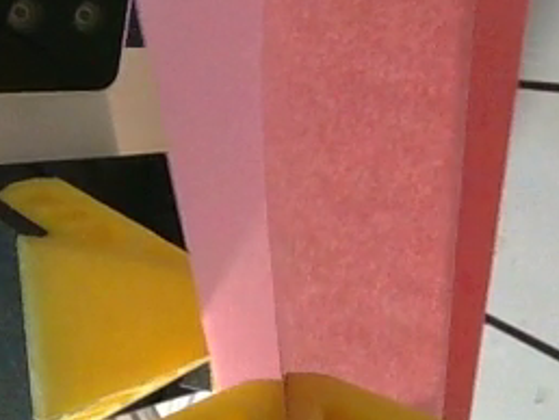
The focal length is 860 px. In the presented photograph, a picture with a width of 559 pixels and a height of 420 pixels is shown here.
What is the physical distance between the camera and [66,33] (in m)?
0.218

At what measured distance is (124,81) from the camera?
0.788ft

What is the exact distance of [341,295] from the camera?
0.395 ft

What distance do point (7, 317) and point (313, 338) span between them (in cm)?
7.2

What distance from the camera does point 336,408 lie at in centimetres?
8.4

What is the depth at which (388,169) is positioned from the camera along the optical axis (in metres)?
0.119

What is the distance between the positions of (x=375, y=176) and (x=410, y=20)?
2.2 cm

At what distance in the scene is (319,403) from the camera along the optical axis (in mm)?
85

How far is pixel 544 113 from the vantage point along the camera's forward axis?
1.161ft

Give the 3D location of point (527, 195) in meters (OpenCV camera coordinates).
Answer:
(0.102, -0.006, 0.356)

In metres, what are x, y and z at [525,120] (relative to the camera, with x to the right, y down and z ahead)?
(0.105, -0.039, 0.365)

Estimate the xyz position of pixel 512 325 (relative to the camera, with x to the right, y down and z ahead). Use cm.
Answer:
(9.3, 4.6, 35.2)

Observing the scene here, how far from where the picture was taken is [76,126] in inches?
8.96

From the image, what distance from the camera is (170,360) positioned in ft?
0.517
